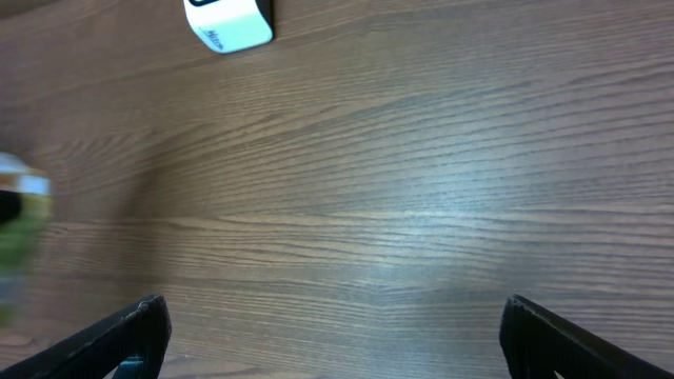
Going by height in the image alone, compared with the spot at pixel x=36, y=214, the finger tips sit lower.
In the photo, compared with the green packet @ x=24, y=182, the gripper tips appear lower.
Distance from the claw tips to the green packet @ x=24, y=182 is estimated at 0.302 m.
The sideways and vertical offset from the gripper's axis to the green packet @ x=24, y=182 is 0.246 m left and 0.036 m down.
